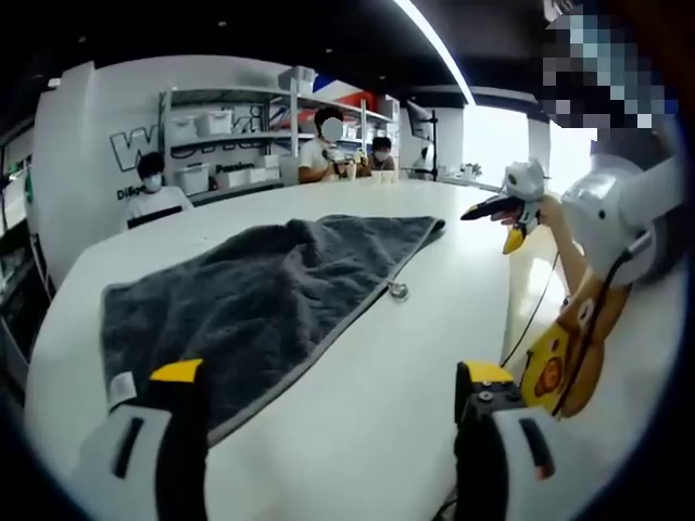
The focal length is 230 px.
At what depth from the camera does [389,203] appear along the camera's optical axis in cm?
81.6

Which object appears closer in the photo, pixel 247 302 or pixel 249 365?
pixel 249 365

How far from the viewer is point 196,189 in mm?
1791

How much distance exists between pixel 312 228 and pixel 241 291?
167 millimetres

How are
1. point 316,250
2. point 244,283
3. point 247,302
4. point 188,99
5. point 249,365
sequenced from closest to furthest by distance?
point 249,365 → point 247,302 → point 244,283 → point 316,250 → point 188,99

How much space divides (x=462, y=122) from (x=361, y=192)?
528.0 centimetres

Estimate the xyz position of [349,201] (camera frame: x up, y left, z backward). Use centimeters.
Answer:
(22.6, -2.6, -85.2)

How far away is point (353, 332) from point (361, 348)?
0.024 meters

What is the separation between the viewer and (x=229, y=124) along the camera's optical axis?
1756mm

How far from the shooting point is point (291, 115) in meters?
2.406

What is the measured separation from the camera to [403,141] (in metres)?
4.790

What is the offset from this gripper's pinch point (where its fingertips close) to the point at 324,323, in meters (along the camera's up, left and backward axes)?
(-0.014, 0.016, -0.100)

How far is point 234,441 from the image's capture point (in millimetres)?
108

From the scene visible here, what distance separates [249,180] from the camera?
220.7 cm

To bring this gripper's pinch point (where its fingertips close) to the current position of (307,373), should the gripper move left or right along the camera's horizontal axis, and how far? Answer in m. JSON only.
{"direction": "left", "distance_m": 0.026}

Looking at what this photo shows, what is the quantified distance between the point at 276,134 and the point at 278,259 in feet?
8.330

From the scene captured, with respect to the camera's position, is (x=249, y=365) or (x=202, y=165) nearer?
(x=249, y=365)

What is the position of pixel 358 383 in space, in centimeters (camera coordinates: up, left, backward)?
(-9.9, -1.3, -16.5)

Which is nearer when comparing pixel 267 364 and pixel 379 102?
pixel 267 364

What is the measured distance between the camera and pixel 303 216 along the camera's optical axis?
64.1 cm

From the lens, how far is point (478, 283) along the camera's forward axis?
0.299 metres

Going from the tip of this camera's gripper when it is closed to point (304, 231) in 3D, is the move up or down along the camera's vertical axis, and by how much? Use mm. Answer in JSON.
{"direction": "up", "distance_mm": 98}

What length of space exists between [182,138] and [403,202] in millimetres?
2125

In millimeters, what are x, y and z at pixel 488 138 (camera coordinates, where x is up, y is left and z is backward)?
(2958, -3533, -4096)

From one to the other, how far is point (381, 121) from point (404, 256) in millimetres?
4908

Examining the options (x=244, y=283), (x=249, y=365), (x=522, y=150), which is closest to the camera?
(x=249, y=365)

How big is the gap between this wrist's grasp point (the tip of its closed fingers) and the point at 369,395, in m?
0.066
